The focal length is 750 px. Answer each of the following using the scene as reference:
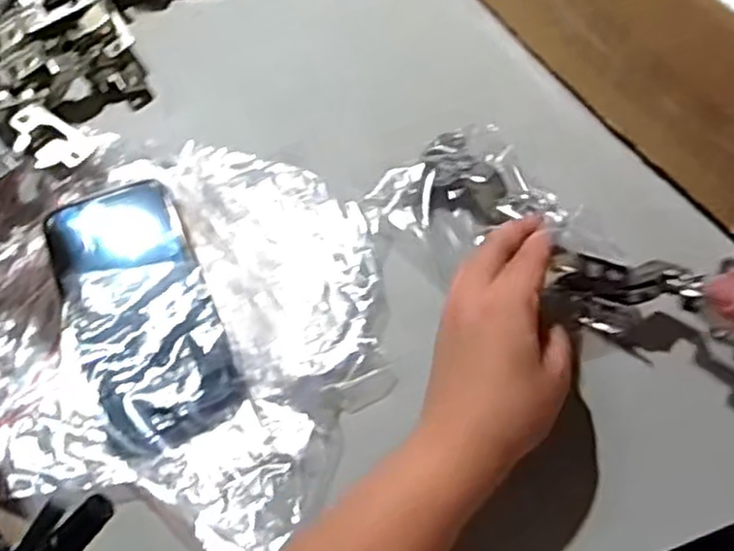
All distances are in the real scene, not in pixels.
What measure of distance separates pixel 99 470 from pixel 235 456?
74 millimetres

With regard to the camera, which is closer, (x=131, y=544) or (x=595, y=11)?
(x=131, y=544)

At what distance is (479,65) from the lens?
550 mm

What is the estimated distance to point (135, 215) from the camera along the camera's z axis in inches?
18.59

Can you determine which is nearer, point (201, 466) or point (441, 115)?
point (201, 466)

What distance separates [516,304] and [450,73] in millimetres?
240

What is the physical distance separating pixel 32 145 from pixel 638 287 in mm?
394

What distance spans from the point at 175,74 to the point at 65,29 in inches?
3.24

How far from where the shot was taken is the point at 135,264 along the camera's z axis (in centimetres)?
45.6

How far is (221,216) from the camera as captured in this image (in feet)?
1.55

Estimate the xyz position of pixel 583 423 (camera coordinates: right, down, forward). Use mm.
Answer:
(123, 84, 428)

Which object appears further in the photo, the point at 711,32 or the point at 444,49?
the point at 444,49

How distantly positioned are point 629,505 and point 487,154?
23.8cm

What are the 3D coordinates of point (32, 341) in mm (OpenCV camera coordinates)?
(-201, 40, 443)

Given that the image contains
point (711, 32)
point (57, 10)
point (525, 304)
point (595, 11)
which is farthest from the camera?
point (57, 10)

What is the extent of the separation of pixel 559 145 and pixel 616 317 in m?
0.13

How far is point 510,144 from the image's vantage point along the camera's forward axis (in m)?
0.51

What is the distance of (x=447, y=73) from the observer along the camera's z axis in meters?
0.55

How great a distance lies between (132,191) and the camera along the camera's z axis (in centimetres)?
48.3

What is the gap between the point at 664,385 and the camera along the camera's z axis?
0.44 m

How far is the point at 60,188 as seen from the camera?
1.598ft

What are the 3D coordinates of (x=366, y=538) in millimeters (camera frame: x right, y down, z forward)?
(0, 120, 340)

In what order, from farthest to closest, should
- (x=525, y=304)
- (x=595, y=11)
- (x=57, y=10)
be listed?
1. (x=57, y=10)
2. (x=595, y=11)
3. (x=525, y=304)
